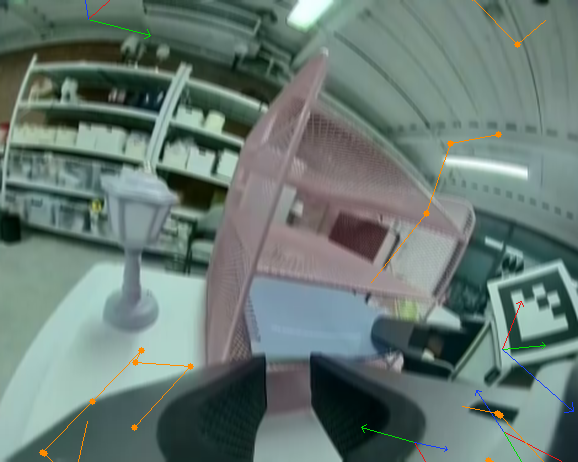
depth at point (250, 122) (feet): 7.5
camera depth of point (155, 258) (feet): 5.9
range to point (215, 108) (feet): 6.8
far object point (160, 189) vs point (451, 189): point (451, 189)
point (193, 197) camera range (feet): 7.4
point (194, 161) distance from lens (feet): 5.6
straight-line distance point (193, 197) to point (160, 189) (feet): 7.8
